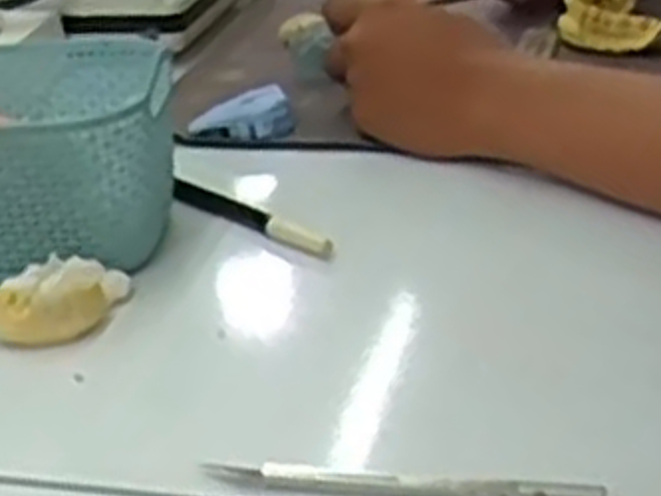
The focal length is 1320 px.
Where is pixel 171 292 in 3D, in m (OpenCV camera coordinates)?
(-0.082, 0.023, 0.675)

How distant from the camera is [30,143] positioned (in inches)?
22.12

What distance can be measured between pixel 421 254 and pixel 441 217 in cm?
2.3

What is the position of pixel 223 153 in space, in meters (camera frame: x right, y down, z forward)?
(-0.059, -0.052, 0.726)

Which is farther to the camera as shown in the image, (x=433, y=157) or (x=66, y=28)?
(x=66, y=28)

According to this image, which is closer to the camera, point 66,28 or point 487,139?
point 487,139

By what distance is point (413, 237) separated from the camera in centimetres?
65.2

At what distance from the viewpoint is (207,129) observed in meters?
0.739

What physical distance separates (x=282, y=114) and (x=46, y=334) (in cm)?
23.4

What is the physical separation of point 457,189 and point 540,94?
64 millimetres

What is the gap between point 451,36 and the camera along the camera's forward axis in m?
0.681

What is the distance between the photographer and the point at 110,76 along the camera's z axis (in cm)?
65.9

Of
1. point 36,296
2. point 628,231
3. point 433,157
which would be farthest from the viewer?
point 433,157

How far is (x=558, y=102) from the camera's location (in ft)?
2.063

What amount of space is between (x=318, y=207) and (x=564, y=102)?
0.137m

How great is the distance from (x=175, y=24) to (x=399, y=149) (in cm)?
21.2

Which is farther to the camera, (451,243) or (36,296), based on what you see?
(451,243)

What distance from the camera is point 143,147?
584 millimetres

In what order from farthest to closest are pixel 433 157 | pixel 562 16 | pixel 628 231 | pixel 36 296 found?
pixel 562 16, pixel 433 157, pixel 628 231, pixel 36 296

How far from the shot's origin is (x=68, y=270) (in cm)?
57.5

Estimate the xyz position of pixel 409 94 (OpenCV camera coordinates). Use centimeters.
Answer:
(4.2, -8.1, 69.7)

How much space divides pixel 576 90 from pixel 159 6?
31.5cm

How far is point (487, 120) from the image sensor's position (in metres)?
0.665
